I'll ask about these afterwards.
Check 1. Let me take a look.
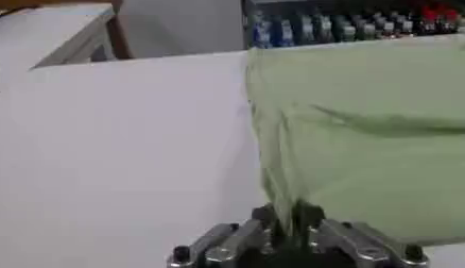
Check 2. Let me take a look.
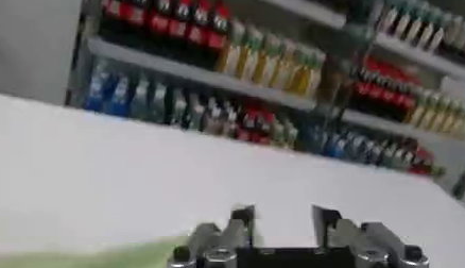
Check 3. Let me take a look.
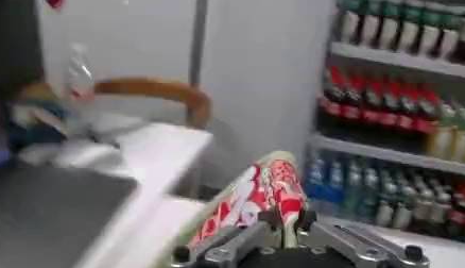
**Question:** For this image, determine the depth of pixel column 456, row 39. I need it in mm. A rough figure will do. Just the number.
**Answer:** 1178

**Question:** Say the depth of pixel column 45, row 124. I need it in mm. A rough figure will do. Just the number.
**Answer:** 868

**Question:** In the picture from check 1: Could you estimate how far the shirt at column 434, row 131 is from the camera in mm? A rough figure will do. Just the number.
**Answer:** 269

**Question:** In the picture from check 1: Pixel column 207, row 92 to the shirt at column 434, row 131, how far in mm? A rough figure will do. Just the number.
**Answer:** 211

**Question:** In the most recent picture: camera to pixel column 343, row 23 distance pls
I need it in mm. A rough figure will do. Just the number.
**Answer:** 1258

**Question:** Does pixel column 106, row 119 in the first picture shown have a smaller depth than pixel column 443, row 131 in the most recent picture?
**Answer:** Yes.

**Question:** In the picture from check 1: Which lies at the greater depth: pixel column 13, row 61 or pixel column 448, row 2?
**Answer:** pixel column 448, row 2

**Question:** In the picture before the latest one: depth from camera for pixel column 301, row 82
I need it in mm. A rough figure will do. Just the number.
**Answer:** 1446

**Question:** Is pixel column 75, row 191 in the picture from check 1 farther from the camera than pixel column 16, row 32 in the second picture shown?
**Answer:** No.

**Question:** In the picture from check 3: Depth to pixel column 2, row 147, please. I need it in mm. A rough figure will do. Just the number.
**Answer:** 701

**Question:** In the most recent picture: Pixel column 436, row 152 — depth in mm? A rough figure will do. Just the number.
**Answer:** 1280

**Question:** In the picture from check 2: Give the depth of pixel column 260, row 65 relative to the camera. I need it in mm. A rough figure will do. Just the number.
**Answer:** 1379

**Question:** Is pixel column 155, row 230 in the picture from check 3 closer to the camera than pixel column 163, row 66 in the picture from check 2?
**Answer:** Yes.

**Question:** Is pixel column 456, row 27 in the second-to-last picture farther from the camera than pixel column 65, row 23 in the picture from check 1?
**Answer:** Yes.

